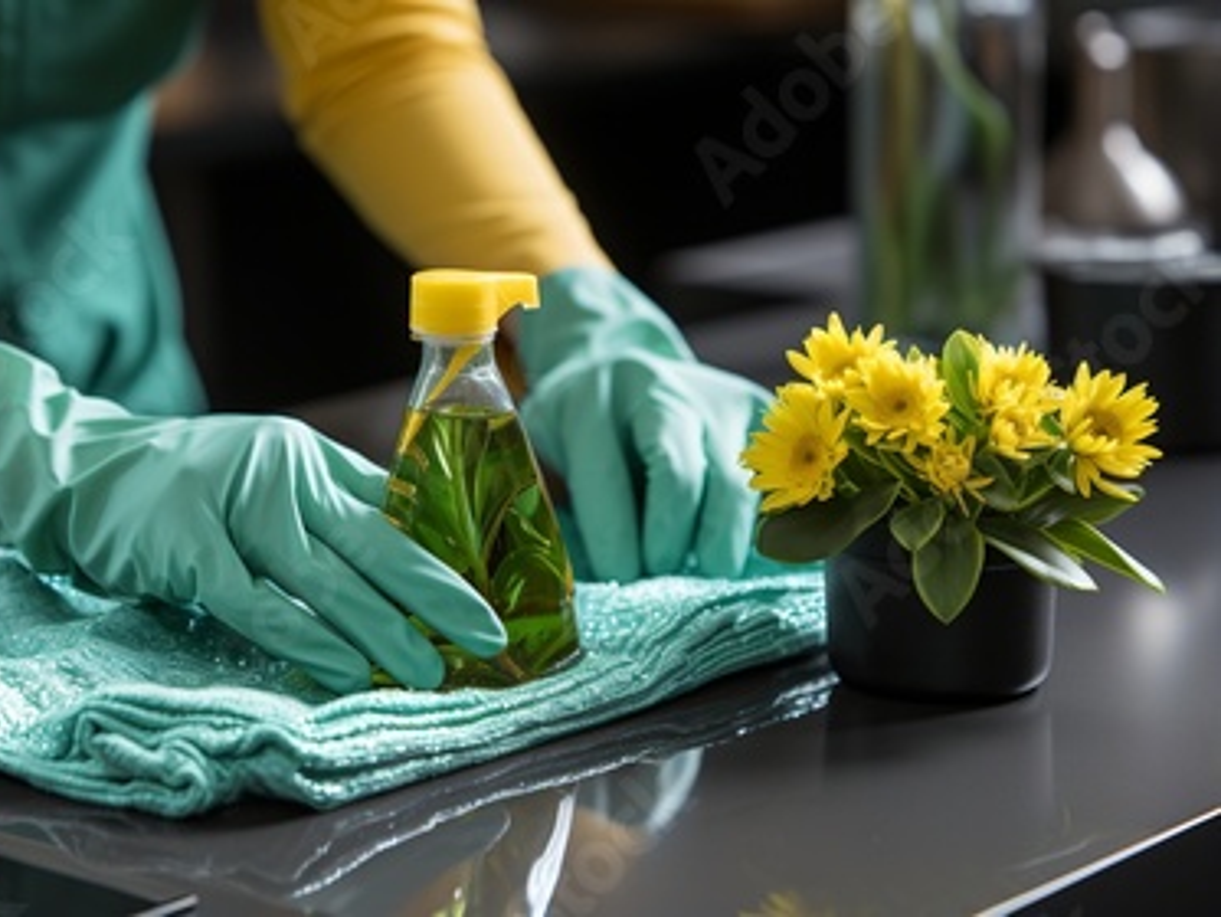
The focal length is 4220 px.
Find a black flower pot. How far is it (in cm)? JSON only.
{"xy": [928, 643], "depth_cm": 152.1}
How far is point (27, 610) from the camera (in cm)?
158.0
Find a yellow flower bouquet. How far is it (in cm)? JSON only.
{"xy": [950, 460], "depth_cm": 149.4}
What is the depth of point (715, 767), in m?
1.463
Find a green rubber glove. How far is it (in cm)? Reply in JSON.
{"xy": [188, 519], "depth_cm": 152.6}
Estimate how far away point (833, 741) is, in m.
1.492
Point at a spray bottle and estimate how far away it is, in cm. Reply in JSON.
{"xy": [479, 479], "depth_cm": 151.2}
